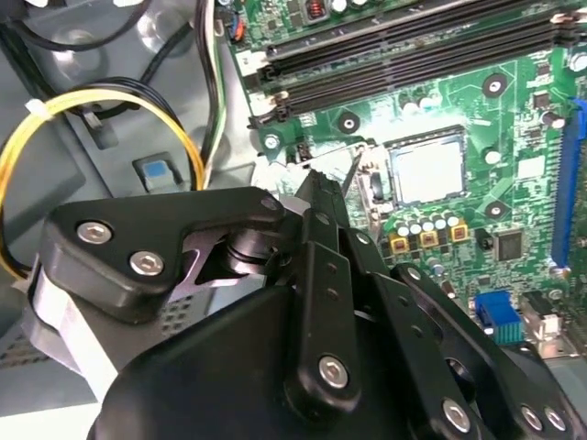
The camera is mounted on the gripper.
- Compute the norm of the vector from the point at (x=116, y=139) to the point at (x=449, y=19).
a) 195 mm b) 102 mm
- a
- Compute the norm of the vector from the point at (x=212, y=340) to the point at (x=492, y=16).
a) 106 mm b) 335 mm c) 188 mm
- c
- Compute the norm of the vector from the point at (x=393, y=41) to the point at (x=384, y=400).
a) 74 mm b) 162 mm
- b
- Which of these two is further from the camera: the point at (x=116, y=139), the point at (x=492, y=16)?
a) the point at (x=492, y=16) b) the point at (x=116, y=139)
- b
